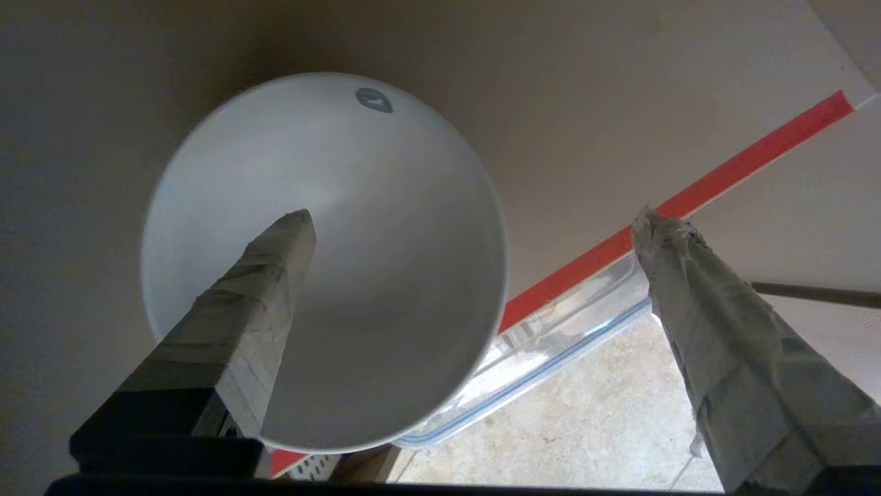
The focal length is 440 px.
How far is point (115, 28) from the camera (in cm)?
21.6
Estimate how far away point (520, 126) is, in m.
0.20
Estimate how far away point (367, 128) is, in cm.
14.9
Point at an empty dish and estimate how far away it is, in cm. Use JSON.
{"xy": [385, 206], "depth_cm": 17.0}
